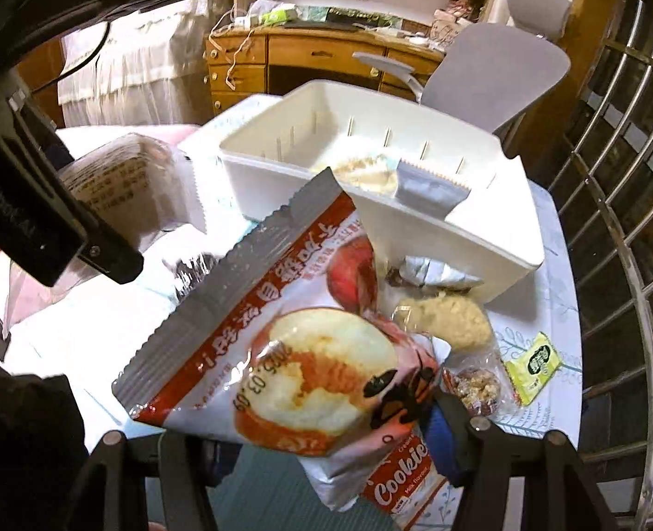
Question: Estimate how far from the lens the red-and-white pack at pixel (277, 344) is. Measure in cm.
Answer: 6.7 centimetres

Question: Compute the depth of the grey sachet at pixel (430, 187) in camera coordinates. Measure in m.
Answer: 0.186 metres

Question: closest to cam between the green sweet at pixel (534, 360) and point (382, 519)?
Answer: Point (382, 519)

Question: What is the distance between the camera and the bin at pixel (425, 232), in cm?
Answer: 21.7 centimetres

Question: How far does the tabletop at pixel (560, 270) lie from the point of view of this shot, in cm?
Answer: 31.3 centimetres

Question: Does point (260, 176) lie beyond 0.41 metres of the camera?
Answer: No

